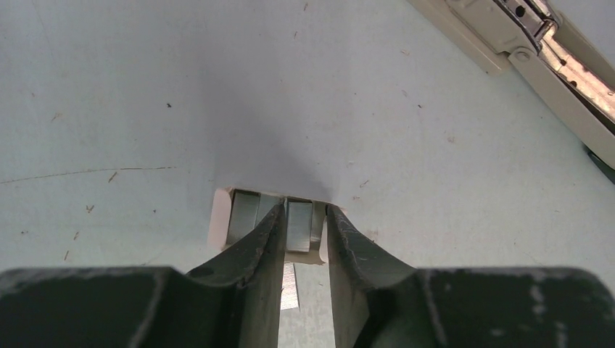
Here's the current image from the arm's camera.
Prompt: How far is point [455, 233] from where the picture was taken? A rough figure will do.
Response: approx. 7 in

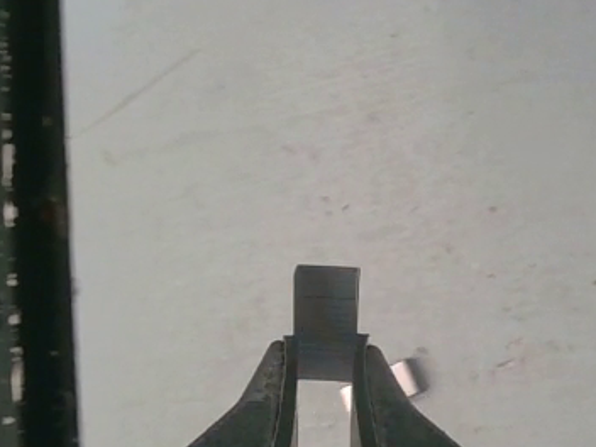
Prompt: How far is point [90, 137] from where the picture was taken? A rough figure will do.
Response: approx. 13 in

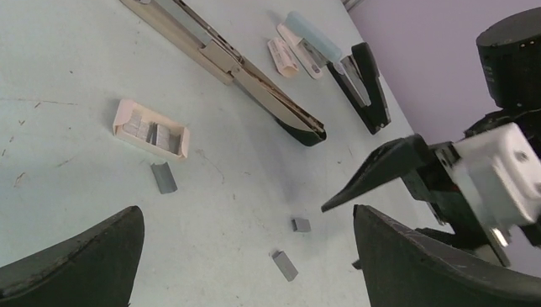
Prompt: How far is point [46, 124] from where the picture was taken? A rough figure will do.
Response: approx. 10 in

